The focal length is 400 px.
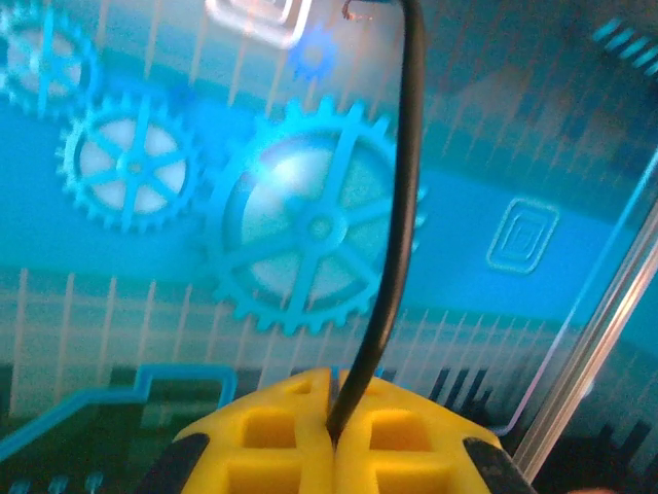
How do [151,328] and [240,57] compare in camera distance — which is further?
[151,328]

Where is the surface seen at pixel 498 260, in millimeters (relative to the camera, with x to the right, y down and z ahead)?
(255, 22, 601)

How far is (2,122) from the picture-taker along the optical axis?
323 mm

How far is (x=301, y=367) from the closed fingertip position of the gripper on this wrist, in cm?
46.5

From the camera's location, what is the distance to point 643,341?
27.21 inches

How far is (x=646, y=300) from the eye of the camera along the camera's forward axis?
0.69 metres

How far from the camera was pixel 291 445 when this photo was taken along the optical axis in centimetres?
7.3

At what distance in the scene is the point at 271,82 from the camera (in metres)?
0.39

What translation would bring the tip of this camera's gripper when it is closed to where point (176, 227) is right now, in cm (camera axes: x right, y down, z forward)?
(-15.7, -5.3, 31.5)

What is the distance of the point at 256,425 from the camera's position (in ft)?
0.23

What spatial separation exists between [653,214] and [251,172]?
2.252 feet

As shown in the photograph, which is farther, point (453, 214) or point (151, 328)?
point (453, 214)

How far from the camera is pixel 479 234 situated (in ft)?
1.86

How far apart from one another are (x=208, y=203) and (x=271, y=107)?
0.382 feet

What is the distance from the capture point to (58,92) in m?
0.33

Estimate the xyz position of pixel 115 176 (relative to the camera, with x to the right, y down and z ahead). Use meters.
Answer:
(-0.198, -0.065, 0.369)

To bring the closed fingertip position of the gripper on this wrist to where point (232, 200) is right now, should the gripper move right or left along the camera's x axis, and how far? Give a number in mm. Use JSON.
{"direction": "left", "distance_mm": 102}

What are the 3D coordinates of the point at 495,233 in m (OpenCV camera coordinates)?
(0.240, -0.019, 0.576)

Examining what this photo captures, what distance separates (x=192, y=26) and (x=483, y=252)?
464 millimetres

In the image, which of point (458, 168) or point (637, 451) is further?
point (637, 451)

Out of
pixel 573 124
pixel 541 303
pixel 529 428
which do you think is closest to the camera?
pixel 573 124

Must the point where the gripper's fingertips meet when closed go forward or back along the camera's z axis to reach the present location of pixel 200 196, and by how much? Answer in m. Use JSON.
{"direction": "forward", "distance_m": 0.313}

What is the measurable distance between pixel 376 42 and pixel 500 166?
0.24 metres

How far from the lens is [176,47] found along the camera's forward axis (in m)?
0.35

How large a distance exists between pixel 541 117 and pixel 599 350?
472mm

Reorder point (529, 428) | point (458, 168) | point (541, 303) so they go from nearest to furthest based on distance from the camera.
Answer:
1. point (458, 168)
2. point (541, 303)
3. point (529, 428)

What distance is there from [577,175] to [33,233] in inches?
26.93
